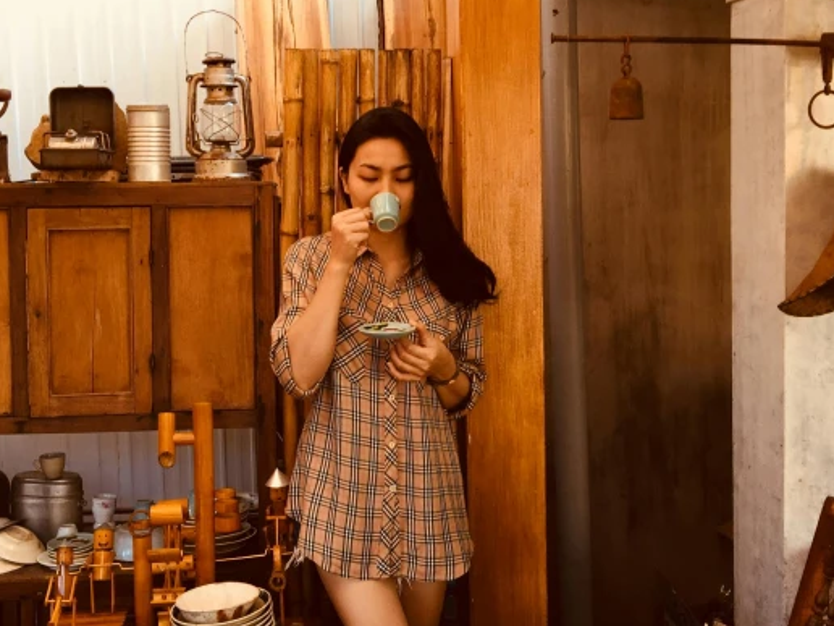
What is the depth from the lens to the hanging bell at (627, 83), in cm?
318.6
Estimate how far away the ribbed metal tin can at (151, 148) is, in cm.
334.2
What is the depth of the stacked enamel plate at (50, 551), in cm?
328.5
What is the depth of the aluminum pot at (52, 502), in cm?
355.9
